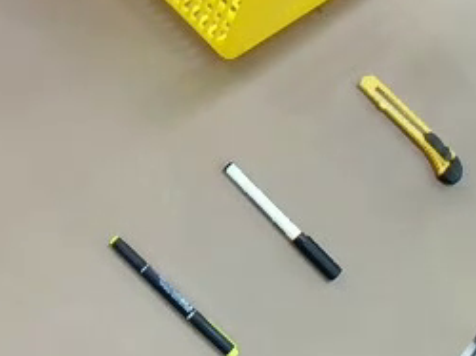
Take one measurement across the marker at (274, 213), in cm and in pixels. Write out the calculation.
Physical size ≈ 13.7 cm
Endpoints: (226, 165), (336, 276)
Apparent size = √((336 − 226)² + (276 − 165)²) = 156 px
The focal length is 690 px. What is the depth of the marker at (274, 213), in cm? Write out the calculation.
Depth = focal length × physical size / apparent size = 690 × 13.7 / 156 = 60.6 cm
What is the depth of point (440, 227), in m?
0.663
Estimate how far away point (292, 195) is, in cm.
62.0
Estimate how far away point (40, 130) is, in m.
0.565
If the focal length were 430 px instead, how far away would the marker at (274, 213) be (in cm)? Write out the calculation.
Depth = focal length × physical size / apparent size = 430 × 13.7 / 156 = 37.8 cm
